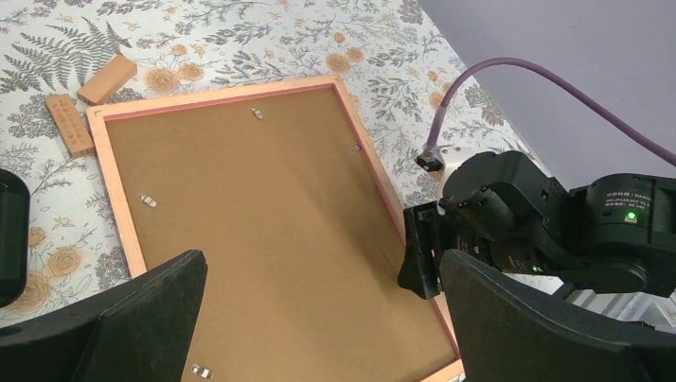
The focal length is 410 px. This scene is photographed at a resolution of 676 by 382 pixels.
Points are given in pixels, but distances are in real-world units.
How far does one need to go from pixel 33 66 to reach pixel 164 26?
16.8 centimetres

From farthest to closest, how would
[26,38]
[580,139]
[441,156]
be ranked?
[580,139], [26,38], [441,156]

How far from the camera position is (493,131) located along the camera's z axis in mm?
701

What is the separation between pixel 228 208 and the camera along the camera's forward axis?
47.6cm

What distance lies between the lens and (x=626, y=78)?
2.044ft

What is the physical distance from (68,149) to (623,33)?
0.76m

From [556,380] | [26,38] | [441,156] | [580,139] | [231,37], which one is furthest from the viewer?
[580,139]

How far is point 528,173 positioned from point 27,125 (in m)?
0.51

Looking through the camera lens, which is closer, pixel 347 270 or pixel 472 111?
pixel 347 270

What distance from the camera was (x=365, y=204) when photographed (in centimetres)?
54.3

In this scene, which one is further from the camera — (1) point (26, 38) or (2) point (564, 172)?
(2) point (564, 172)

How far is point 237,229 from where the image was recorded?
0.47 metres

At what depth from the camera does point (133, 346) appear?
9.2cm

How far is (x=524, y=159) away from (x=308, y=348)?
0.29m

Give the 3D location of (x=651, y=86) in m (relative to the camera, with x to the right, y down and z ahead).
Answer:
(0.460, -0.153, 0.603)

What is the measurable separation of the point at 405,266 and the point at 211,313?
8.65 inches

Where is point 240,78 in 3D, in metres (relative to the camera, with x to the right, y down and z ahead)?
(-0.136, -0.157, 0.567)

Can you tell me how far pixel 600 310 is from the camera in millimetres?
623

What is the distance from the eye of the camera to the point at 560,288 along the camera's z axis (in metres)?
0.61

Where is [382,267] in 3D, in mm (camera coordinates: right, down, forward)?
(55, 96, 513)

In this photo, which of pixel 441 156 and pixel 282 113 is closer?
pixel 441 156

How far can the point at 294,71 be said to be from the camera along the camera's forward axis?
0.60 m

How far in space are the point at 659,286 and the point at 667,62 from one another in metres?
0.44
